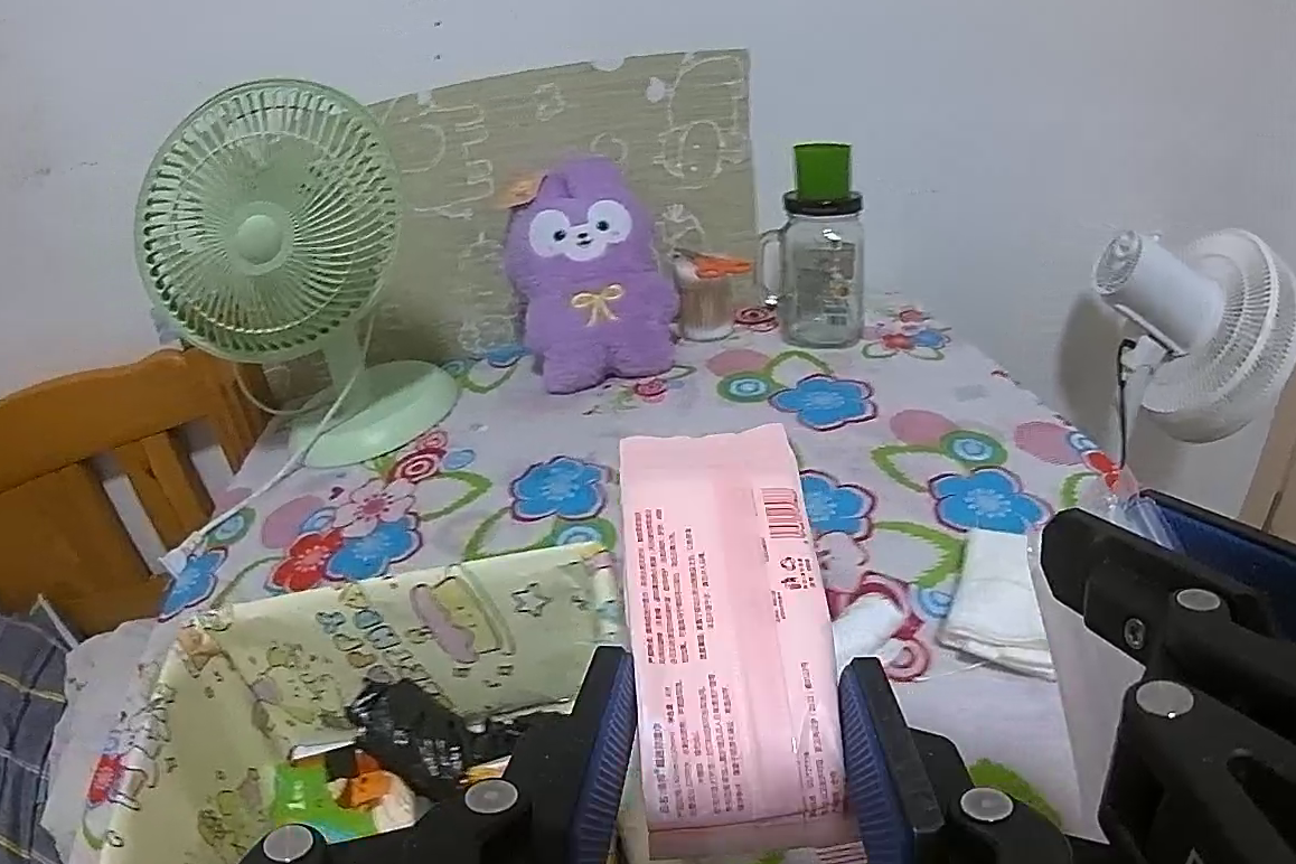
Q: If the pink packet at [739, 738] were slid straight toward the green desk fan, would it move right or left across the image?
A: left
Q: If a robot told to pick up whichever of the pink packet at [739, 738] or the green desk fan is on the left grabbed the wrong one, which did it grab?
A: the pink packet
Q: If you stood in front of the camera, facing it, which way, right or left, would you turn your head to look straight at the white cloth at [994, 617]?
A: left
